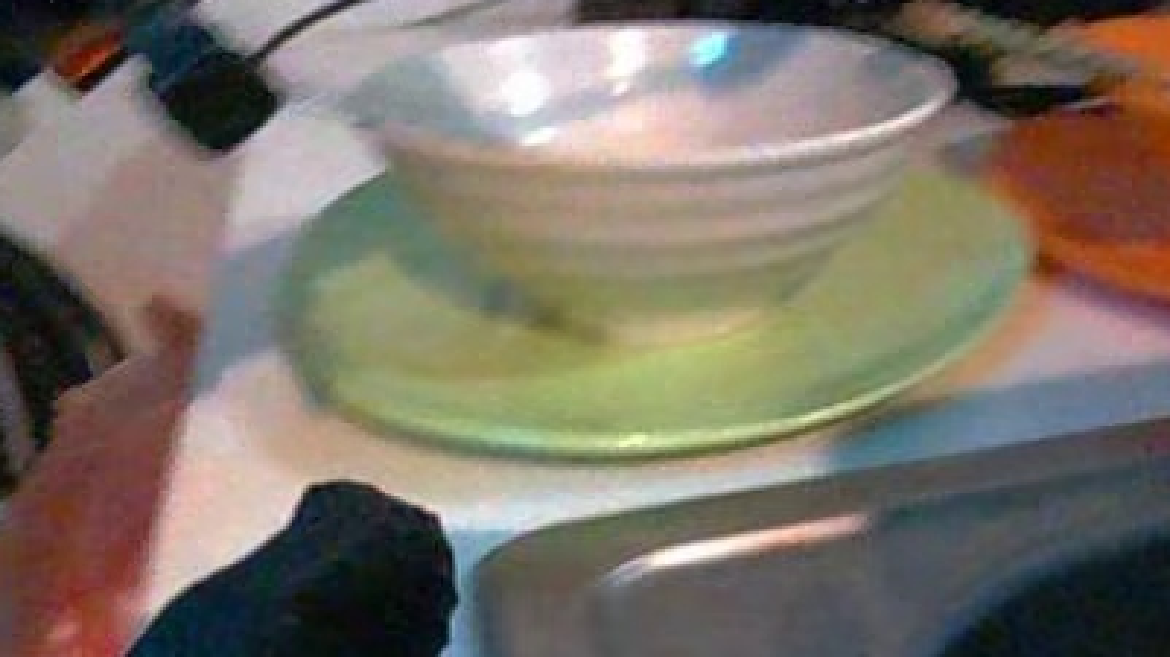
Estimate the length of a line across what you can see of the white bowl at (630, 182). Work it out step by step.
Actual span ~ 11.9 cm
Edge pixels: (401, 182), (894, 182)
Span in the image = 894 - 401 = 493 px
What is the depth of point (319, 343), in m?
0.313
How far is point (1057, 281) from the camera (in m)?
0.371
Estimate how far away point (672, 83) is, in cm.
38.5
